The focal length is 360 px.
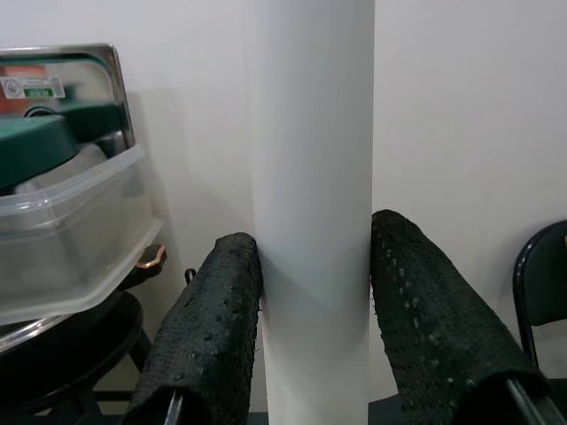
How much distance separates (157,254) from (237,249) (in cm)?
49.0

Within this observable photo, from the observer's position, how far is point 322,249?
0.273 ft

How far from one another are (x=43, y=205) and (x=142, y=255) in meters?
0.18

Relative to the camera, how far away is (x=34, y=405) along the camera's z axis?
0.44 m

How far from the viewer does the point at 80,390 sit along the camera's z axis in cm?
47.3

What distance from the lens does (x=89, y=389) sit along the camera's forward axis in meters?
0.49

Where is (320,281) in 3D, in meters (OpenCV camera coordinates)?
(0.008, 0.017, 0.086)

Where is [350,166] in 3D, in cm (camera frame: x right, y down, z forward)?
(1.4, -1.0, 8.0)

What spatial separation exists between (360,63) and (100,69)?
621 millimetres

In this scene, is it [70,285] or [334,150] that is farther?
[70,285]

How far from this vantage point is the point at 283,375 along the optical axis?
0.10m

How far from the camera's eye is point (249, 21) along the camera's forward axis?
2.94 inches

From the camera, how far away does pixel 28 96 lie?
0.58m

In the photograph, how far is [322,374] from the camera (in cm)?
9.5

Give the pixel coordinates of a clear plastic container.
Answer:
(62, 230)

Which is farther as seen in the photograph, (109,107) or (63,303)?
(109,107)

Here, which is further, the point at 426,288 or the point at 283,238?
the point at 283,238
